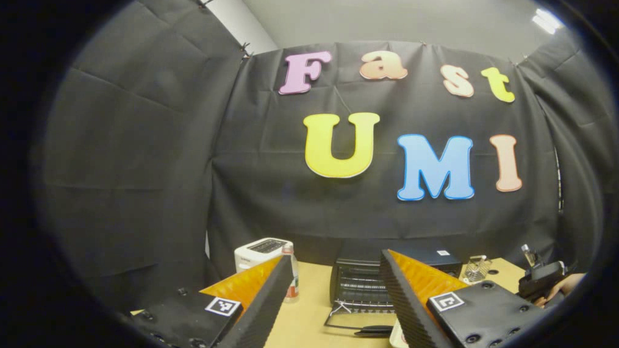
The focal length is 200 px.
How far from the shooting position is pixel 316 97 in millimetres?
923

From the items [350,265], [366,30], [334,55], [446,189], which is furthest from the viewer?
[366,30]

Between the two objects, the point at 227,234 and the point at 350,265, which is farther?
the point at 227,234

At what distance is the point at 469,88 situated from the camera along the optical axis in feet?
2.265

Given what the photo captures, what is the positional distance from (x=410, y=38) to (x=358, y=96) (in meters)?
2.064

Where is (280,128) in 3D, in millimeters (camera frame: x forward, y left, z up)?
(941, 149, 257)

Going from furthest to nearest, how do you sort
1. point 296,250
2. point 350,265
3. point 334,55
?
point 334,55 > point 296,250 > point 350,265

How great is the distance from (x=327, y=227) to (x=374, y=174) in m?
0.326

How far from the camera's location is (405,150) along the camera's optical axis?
756 mm

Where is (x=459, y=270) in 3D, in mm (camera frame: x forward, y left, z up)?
(335, -381, -294)

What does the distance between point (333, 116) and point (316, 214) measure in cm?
51.3

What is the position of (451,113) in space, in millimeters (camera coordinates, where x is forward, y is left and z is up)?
(713, -677, 335)

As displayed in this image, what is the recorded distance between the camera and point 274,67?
1.053 metres

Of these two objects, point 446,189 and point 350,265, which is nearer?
point 350,265

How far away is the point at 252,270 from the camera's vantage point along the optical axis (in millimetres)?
119

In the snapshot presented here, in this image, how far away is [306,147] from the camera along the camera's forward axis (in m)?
0.877

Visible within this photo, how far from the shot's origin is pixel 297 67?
101.3cm

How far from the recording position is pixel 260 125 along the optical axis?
979 mm

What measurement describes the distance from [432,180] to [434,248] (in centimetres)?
34.8

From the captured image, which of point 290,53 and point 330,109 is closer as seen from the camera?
point 330,109

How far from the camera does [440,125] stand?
2.376ft

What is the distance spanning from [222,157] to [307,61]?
81.2 centimetres

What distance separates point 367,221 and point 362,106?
1.951 feet
